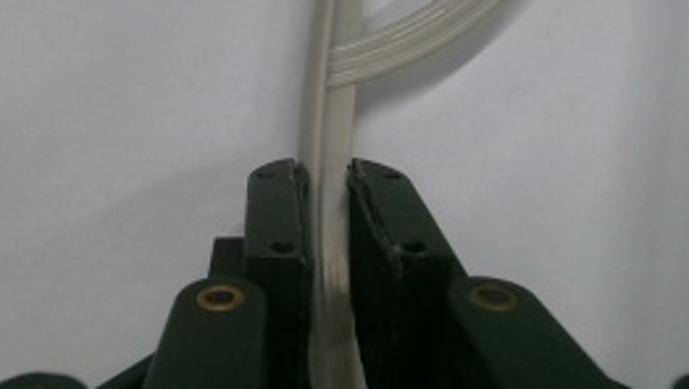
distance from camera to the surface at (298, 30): 10.6cm
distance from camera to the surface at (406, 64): 11.0cm
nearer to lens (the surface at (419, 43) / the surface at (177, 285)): the surface at (177, 285)
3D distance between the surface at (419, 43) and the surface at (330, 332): 5.7cm
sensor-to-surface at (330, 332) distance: 9.2cm
